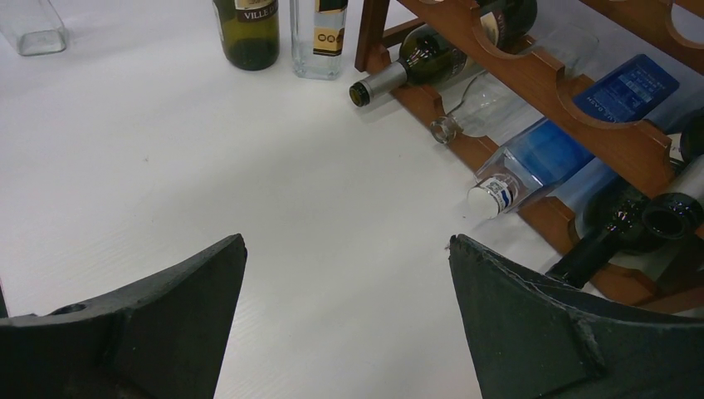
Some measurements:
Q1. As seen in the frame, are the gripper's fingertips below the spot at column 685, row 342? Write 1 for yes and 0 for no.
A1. 0

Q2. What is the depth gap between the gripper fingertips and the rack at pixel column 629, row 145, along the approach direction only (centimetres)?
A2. 11.9 cm

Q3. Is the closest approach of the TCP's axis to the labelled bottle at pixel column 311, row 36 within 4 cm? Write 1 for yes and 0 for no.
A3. 0

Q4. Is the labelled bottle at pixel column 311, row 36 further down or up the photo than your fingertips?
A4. up

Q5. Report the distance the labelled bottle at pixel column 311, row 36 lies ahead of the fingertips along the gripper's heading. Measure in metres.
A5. 0.326 m

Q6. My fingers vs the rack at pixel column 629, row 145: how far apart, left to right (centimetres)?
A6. 21.1 cm to the right

